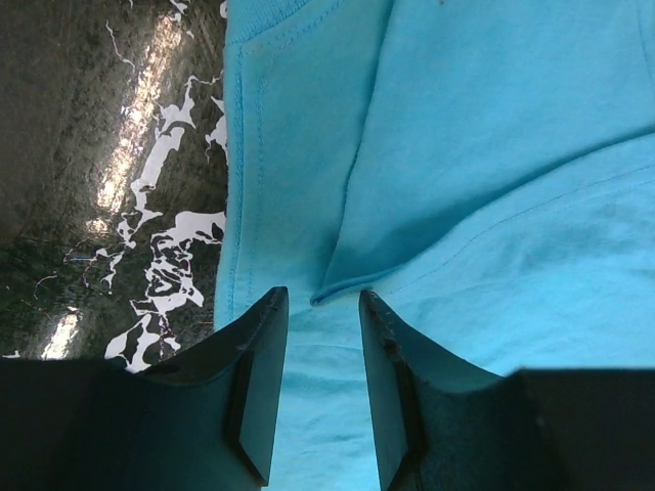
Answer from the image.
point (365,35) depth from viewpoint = 0.127 metres
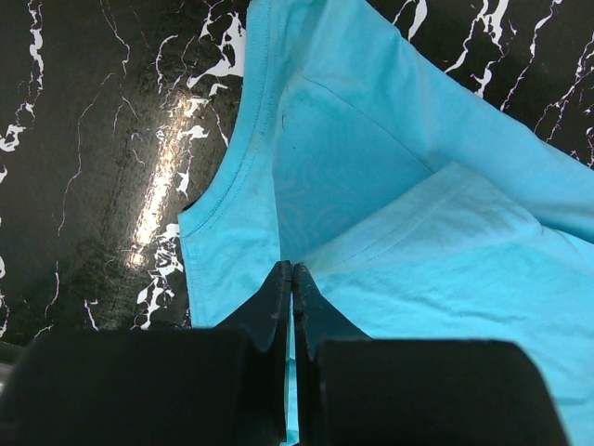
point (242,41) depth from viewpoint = 0.247 metres
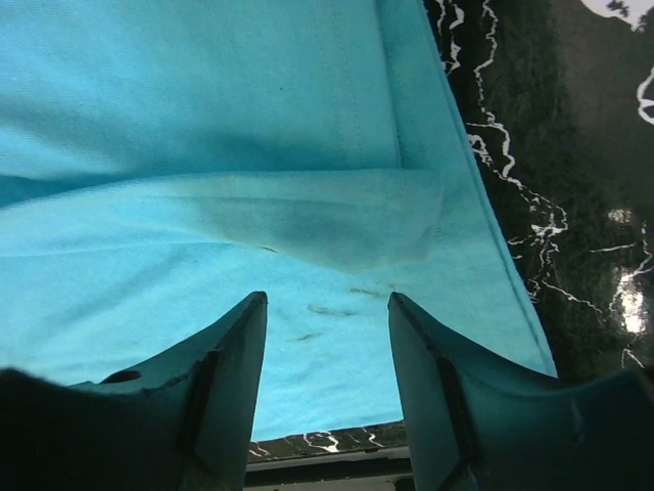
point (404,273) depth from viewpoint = 0.180 metres
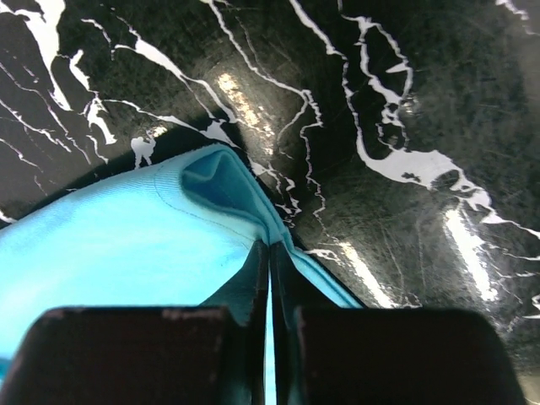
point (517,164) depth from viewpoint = 0.106 metres
